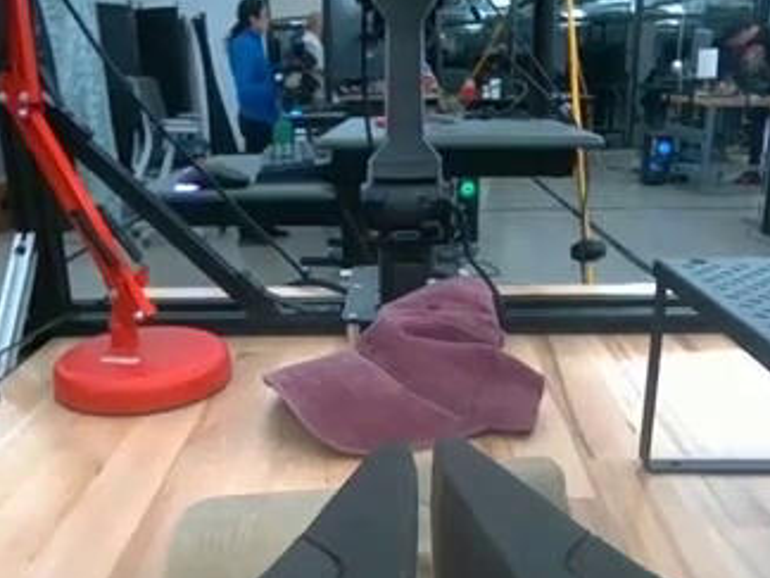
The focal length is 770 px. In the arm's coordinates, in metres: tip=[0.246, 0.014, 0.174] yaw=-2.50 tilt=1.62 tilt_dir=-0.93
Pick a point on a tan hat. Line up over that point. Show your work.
Tan hat: at (253, 536)
Going straight down, the gripper lands: below the picture
Gap right in the picture ≈ -0.058 m
Gap up in the picture ≈ 0.221 m
Picture right, in the arm's axes = (cos(yaw), sin(yaw)) = (cos(-2.50), sin(-2.50)) = (-0.801, -0.598)
Picture up, in the arm's axes = (-sin(yaw), cos(yaw)) = (0.598, -0.801)
Move = gap right × picture right + gap up × picture up = -0.058 × (-0.801, -0.598) + 0.221 × (0.598, -0.801) = (0.179, -0.142) m
New position = tip + move = (0.246, 0.014) + (0.179, -0.142) = (0.425, -0.128) m
Length of the move = √(0.179² + (-0.142)²) = 0.228 m
Already lined up (within 0.02 m)? 0.228 ≥ 0.02, so no
